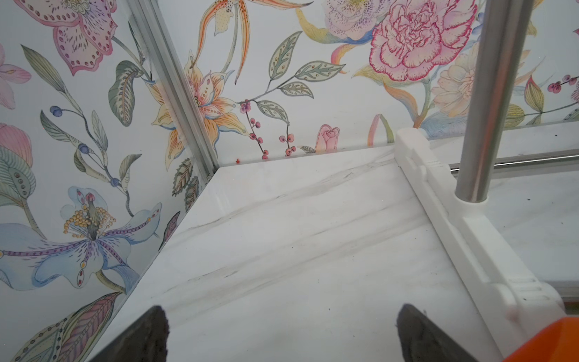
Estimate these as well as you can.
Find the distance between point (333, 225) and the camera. The camera sees point (333, 225) at a depth of 11.6 inches.
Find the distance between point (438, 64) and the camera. The camera sees point (438, 64) at a depth of 16.1 inches.
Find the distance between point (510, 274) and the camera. The camera sees point (510, 274) at a depth of 6.4 inches.
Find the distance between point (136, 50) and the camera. The camera sees point (136, 50) at a depth of 16.3 inches.
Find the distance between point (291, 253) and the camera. The camera sees point (291, 253) at a depth of 10.8 inches.
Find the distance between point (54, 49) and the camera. The camera sees point (54, 49) at a depth of 11.5 inches.
